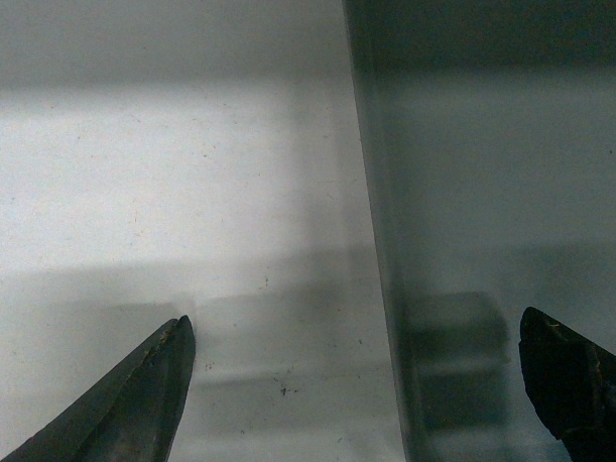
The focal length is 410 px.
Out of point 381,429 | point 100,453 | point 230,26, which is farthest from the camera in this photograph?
point 230,26

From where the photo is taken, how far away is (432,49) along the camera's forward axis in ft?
0.416

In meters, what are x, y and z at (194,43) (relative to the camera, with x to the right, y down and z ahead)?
(-0.035, -0.058, 0.127)

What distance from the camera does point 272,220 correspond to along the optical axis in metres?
0.115

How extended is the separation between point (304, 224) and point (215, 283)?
30 millimetres

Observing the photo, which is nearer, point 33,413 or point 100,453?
point 100,453

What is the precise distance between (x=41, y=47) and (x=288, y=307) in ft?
0.354

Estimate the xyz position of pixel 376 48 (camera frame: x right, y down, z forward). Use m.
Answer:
(0.021, -0.057, 0.127)

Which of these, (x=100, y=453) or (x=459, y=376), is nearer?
(x=100, y=453)

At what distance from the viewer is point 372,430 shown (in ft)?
0.335

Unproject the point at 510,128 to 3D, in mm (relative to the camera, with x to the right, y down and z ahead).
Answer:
(61, -31, 121)

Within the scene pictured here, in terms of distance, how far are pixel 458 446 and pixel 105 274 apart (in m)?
0.103

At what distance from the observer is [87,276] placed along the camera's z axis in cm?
11.1

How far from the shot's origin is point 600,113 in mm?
125

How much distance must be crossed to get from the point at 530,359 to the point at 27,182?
0.142 meters

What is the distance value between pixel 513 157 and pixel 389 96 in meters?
0.041

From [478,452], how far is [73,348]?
0.352 feet

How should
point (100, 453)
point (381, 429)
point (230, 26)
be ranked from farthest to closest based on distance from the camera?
point (230, 26), point (381, 429), point (100, 453)

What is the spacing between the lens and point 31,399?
103mm

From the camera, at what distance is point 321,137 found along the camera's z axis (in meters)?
0.122

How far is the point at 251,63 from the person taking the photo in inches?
4.91

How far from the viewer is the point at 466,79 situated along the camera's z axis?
0.124 metres

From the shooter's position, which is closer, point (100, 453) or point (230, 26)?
point (100, 453)
